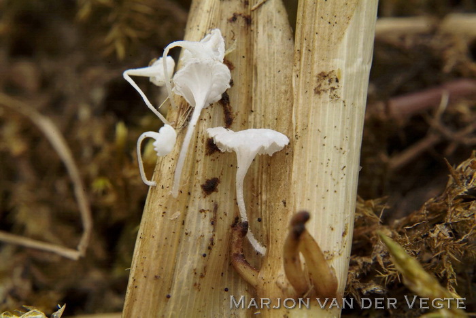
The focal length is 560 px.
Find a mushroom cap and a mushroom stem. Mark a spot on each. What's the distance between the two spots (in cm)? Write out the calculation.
Mushroom cap: at (248, 140), depth ≈ 5.1 cm
Mushroom stem: at (240, 196), depth ≈ 5.4 cm
Gap across the image ≈ 0.5 cm
Depth gap = 5.4 - 5.1 = 0.3 cm
Straight-line distance = sqrt(gap across the image^2 + depth gap^2) = sqrt(0.5^2 + 0.3^2) = 0.6 cm
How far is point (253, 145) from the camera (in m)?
0.05
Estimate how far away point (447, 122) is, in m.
0.08
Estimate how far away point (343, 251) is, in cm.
5.1
